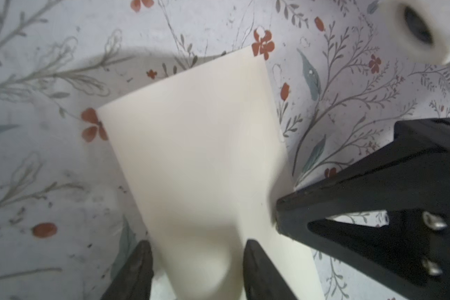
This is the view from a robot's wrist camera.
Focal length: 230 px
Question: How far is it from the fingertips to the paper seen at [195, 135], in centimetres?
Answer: 4.7

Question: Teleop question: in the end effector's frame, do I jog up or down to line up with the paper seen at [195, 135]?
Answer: up

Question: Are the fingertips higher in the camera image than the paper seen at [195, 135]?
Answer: no

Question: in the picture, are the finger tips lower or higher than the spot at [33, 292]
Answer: higher

